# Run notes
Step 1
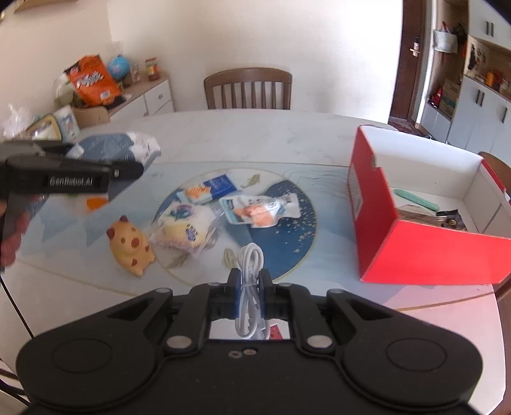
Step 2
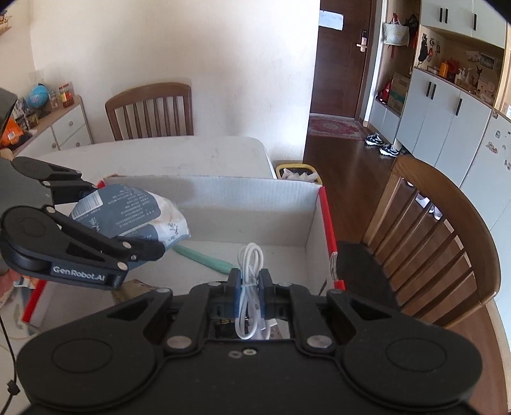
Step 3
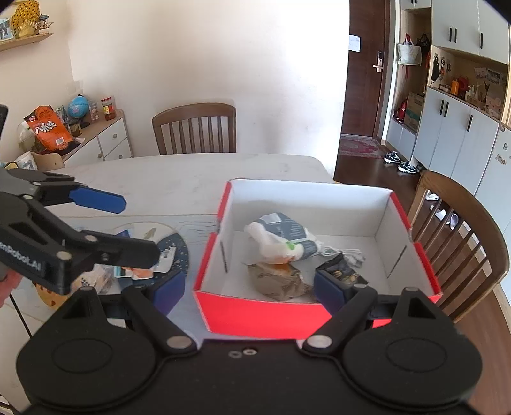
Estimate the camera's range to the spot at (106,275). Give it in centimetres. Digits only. 33.5
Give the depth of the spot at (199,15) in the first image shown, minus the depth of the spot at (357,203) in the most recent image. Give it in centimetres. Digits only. 50.7
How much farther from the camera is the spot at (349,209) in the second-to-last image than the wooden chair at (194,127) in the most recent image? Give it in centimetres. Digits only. 31.3
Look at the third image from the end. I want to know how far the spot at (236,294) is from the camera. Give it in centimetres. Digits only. 10.2
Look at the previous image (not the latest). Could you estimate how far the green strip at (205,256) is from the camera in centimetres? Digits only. 31.0
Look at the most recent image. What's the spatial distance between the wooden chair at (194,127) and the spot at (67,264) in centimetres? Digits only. 130.5
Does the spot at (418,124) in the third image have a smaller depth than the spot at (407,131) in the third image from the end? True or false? True.
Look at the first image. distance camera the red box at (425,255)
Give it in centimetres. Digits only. 20.1
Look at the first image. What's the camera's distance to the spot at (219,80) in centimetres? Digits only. 106.1
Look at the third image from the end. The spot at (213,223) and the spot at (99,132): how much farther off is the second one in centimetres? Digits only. 36.6
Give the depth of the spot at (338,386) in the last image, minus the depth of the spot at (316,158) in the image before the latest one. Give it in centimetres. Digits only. -198.2
